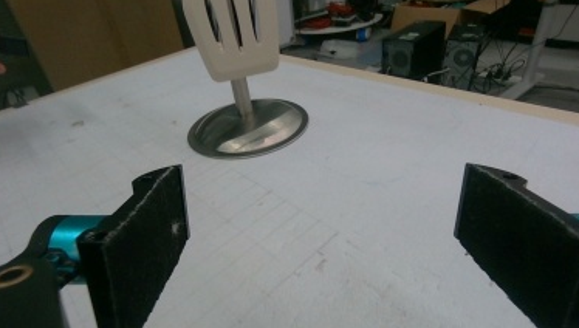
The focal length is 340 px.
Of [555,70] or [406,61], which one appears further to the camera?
[555,70]

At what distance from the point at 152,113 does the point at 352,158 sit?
1.009 ft

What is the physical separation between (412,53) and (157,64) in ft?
4.203

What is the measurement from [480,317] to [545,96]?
1.871 metres

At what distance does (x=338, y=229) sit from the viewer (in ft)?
0.828

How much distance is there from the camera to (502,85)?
1841 mm

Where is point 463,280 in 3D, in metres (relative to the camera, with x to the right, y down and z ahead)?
(0.106, 0.072, 0.205)

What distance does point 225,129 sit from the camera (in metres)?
0.399

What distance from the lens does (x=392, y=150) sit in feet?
1.080

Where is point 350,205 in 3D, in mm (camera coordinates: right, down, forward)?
(50, 33, 274)

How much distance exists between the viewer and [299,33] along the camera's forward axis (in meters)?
2.868

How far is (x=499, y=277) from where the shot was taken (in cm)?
8.2

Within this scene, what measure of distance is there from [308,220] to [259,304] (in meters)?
0.078

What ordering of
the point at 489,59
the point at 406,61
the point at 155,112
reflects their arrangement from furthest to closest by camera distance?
1. the point at 489,59
2. the point at 406,61
3. the point at 155,112

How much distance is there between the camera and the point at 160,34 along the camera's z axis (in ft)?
6.409

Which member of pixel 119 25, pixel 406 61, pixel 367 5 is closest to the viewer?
pixel 406 61

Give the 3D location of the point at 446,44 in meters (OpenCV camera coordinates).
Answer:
(0.736, -0.563, 1.587)

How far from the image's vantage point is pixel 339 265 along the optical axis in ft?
0.742

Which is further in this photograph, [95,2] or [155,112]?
[95,2]

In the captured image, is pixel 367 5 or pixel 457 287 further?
pixel 367 5

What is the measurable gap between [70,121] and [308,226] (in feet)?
1.421

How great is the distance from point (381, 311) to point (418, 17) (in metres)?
2.644

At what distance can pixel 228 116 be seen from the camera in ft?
1.390
